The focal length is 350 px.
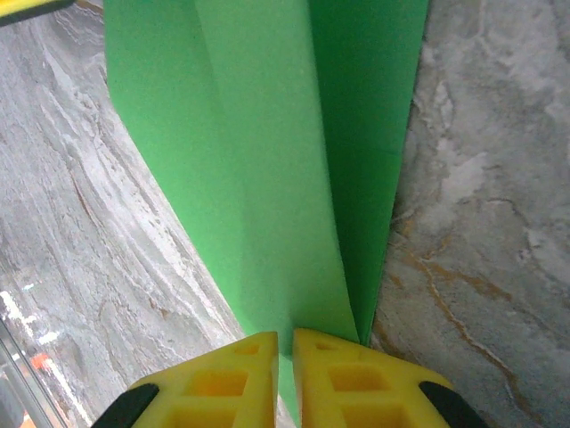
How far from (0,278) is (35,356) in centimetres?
6.4

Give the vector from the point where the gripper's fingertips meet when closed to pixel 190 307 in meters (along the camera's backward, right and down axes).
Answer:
(-0.028, -0.035, -0.003)

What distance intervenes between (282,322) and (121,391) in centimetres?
12.9

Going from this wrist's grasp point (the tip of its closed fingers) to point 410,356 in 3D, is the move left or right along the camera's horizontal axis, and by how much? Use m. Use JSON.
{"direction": "right", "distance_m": 0.026}

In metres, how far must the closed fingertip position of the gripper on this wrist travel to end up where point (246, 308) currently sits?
0.017

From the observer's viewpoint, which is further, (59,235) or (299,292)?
(59,235)

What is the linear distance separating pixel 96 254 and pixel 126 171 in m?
0.052

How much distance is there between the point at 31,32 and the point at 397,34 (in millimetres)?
159

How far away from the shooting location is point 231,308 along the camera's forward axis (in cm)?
10.7

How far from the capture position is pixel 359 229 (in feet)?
0.241

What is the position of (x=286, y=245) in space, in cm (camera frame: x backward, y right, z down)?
(-8.3, 0.0, 0.7)

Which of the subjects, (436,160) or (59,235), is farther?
(59,235)

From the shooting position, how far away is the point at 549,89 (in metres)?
0.053

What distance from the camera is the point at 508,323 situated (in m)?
0.063

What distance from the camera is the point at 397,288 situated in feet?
0.244

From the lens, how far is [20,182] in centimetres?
19.0

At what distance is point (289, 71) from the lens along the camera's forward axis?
7.1 centimetres

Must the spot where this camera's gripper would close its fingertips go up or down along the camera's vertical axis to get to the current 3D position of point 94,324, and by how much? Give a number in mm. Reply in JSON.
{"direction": "down", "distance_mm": 20}

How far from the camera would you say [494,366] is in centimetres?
6.6

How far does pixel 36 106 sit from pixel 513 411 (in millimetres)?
203

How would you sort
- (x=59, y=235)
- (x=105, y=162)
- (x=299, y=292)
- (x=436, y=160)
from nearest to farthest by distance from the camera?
(x=436, y=160) → (x=299, y=292) → (x=105, y=162) → (x=59, y=235)

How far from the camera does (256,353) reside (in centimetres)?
7.6

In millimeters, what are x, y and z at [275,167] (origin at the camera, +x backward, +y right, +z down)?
(-78, -2, -11)

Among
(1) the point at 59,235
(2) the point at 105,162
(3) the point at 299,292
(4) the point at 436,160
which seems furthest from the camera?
(1) the point at 59,235

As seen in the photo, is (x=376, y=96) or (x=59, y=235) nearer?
(x=376, y=96)

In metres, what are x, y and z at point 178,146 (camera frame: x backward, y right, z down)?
(-0.100, -0.031, -0.020)

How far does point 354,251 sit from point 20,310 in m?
0.274
